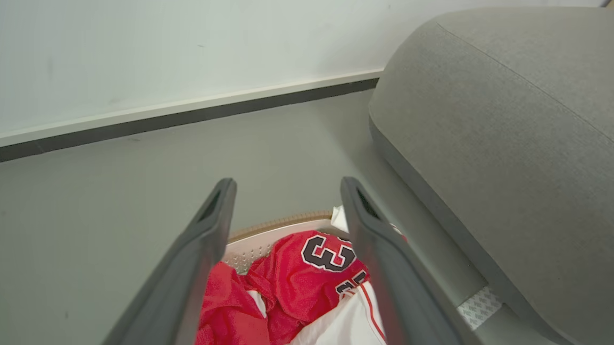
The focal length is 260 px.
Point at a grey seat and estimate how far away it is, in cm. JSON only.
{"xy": [496, 104], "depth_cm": 35.9}
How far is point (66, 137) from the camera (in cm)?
57.1
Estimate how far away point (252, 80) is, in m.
0.67
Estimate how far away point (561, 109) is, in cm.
30.8
